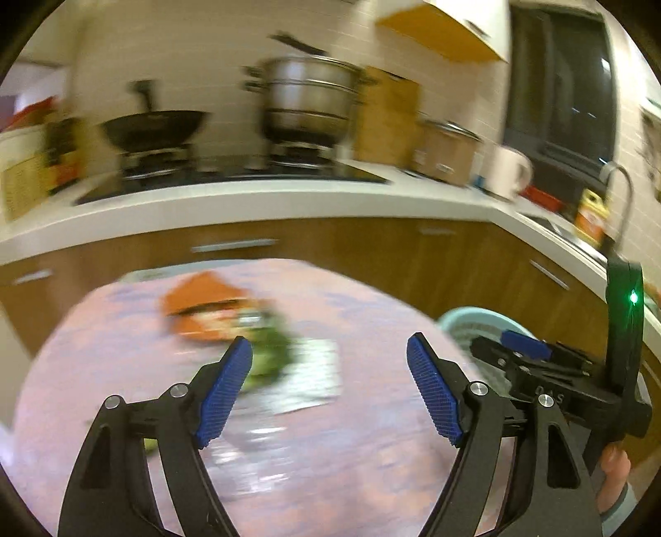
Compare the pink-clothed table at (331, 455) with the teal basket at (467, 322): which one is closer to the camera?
pink-clothed table

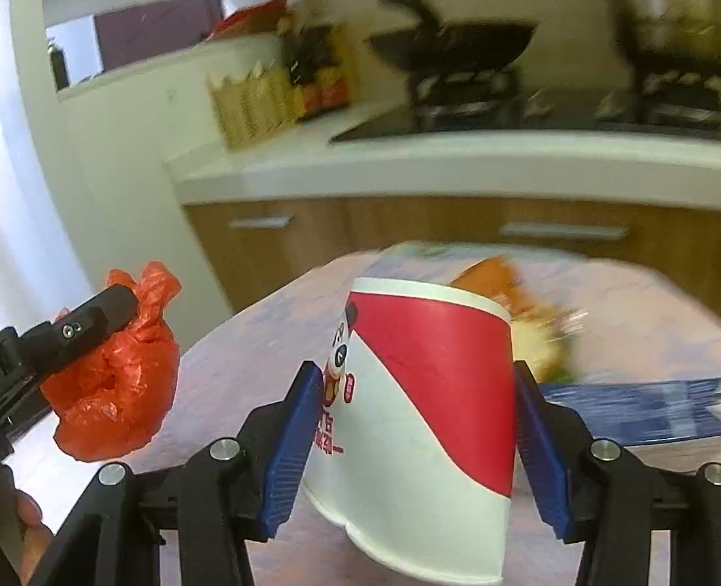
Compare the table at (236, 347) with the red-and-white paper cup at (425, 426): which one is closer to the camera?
red-and-white paper cup

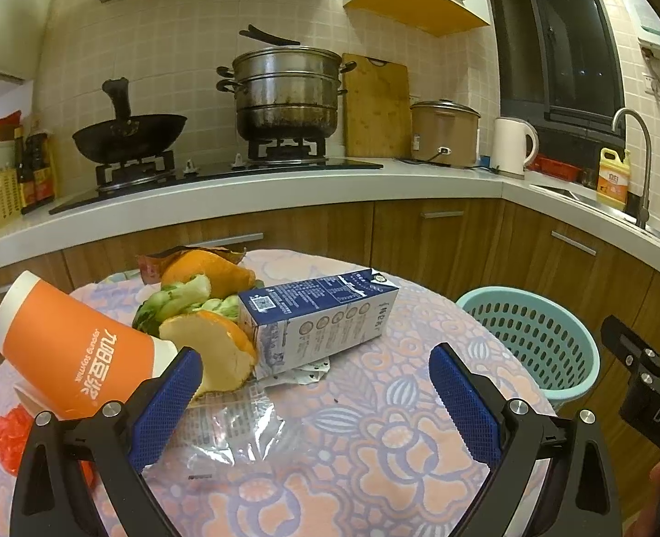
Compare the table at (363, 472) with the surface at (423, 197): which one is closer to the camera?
table at (363, 472)

